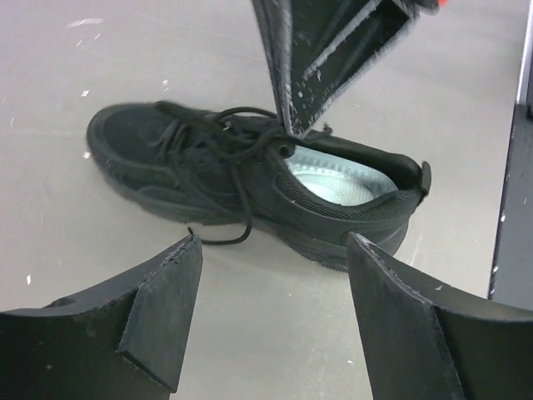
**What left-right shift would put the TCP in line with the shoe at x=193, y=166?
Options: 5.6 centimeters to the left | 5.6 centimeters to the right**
5.6 centimeters to the left

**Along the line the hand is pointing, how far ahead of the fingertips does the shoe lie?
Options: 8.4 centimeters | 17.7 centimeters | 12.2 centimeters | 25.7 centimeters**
8.4 centimeters

